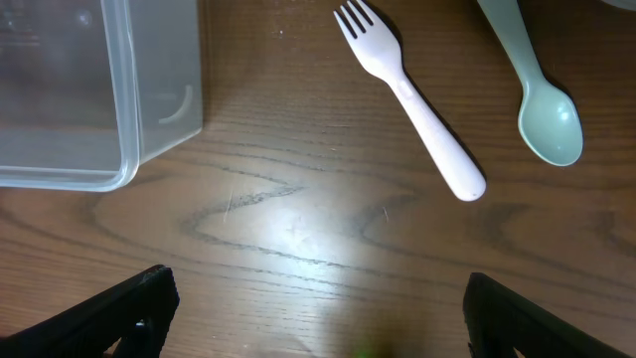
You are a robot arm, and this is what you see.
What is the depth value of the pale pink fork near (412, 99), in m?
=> Roughly 0.214 m.
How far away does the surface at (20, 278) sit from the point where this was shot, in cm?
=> The camera is 31.7 cm from the surface at (20, 278).
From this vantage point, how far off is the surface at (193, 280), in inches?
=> It's roughly 11.3 in from the lens.
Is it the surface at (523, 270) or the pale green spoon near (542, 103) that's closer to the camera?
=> Going with the pale green spoon near (542, 103).
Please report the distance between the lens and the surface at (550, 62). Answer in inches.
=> The surface at (550, 62) sits about 7.8 in away.
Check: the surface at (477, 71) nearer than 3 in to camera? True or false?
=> False
